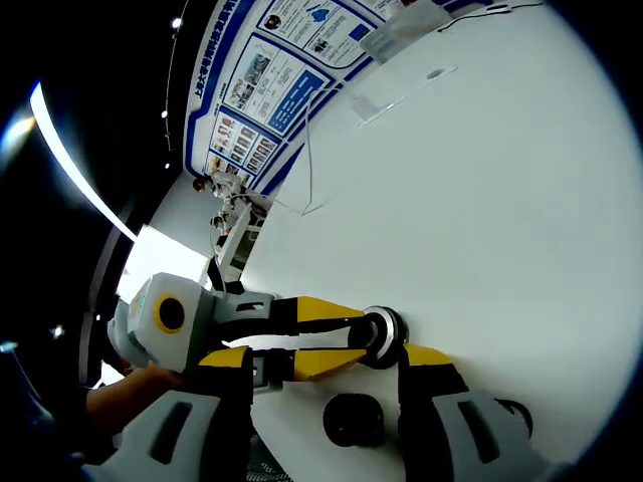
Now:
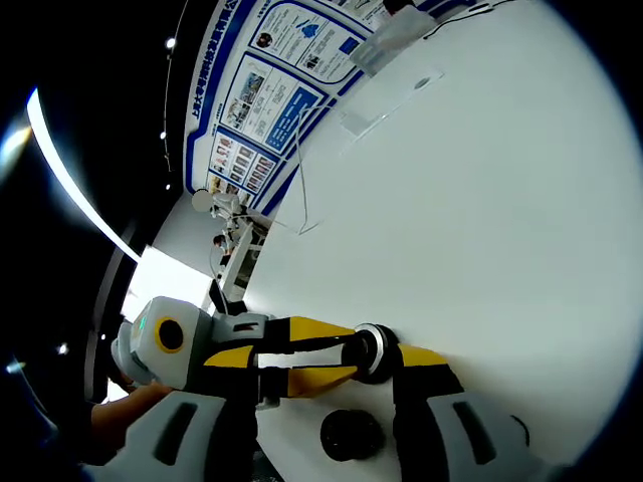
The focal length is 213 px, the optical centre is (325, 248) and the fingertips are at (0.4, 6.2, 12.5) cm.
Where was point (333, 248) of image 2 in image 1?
[338, 229]
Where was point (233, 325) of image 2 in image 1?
[236, 305]
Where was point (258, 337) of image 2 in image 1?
[263, 318]
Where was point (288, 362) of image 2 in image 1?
[294, 343]
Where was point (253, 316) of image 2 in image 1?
[258, 295]
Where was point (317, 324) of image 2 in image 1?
[326, 305]
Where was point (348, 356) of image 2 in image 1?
[354, 340]
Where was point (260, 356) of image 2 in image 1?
[264, 338]
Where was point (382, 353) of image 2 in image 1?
[392, 337]
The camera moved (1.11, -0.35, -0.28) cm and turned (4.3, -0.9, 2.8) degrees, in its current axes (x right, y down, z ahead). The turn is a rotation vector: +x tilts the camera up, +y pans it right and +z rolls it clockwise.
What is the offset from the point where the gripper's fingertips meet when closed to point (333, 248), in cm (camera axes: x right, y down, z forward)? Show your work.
Same point in image 1: (338, 229)
Lens distortion: small
Without the rotation = (338, 229) rotated by (-4.3, 0.9, -2.8) degrees = (341, 244)
Shift in x = 341 - 333 = 8 px, too small to triangulate
Depth ≈ 27.7 cm
Right of the camera = (x - centre x) × depth / focal length = (333 - 325) × 27.7 / 213 = 1.0 cm
Down from the camera = (y - centre y) × depth / focal length = (248 - 248) × 27.7 / 213 = 0.0 cm
Offset = (right, down, depth) - fingertips = (1.0, 0.0, 27.7) - (0.4, 6.2, 12.5) = (0.6, -6.2, 15.2) cm
Between the fingers? no
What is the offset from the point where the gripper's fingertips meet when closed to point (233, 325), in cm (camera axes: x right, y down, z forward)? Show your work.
Same point in image 1: (236, 305)
Lens distortion: too large to triangulate
Depth ≈ 16.4 cm
Right of the camera ≈ -8.0 cm
Down from the camera ≈ 6.7 cm
Offset = (right, down, depth) - fingertips = (-8.0, 6.7, 16.4) - (0.4, 6.2, 12.5) = (-8.4, 0.5, 3.9) cm
Between the fingers? no
